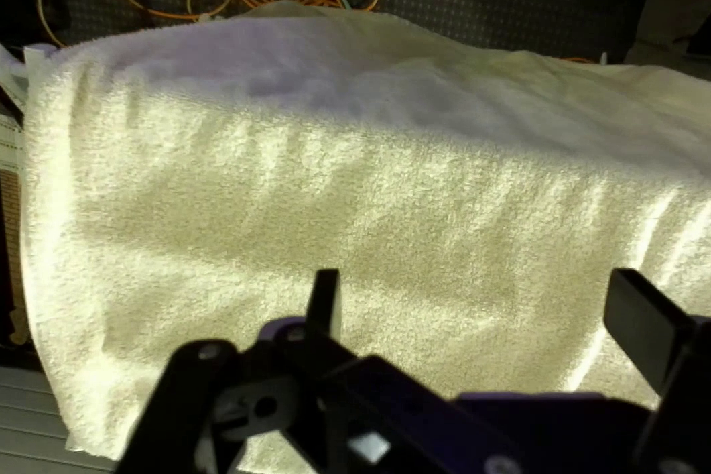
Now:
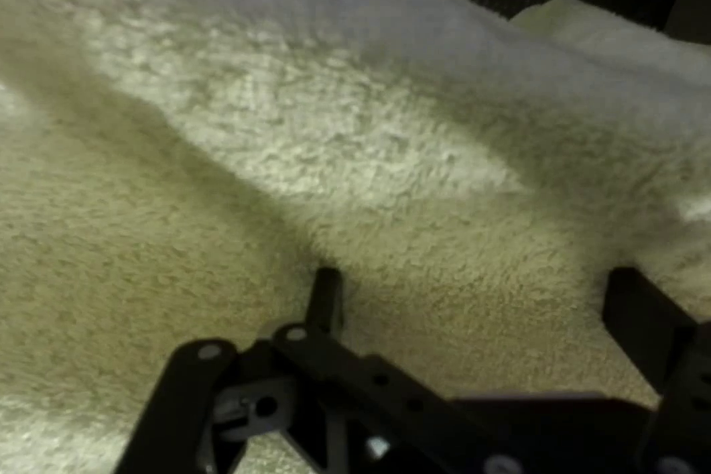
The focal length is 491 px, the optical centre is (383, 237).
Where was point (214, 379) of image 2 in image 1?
on the gripper
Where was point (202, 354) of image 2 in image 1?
on the gripper
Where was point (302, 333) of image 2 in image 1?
on the gripper
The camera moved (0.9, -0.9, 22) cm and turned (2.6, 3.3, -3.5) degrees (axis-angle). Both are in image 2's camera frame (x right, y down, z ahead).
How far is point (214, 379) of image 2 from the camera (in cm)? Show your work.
Match in image 1: it moves with the camera, so can't triangulate
Estimated depth ~ 9.9 cm
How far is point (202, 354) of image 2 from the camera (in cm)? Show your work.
Match in image 1: it moves with the camera, so can't triangulate
Estimated depth ~ 10.5 cm
